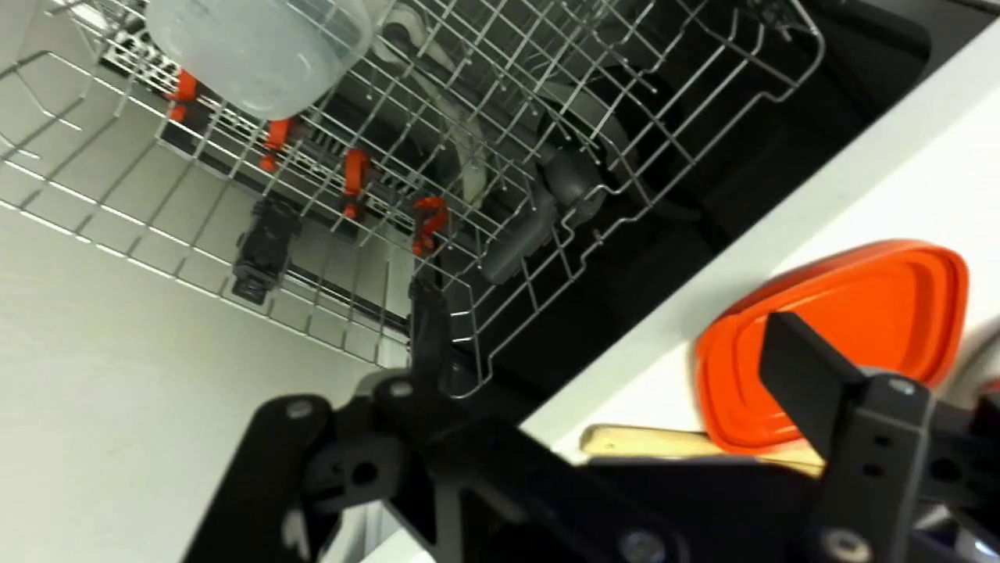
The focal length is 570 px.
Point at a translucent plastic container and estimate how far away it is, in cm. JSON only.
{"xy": [269, 49], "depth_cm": 46.2}
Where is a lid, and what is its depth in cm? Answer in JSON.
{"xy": [880, 294], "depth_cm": 33.7}
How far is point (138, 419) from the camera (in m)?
0.500
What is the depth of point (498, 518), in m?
0.086
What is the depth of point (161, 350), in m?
0.543
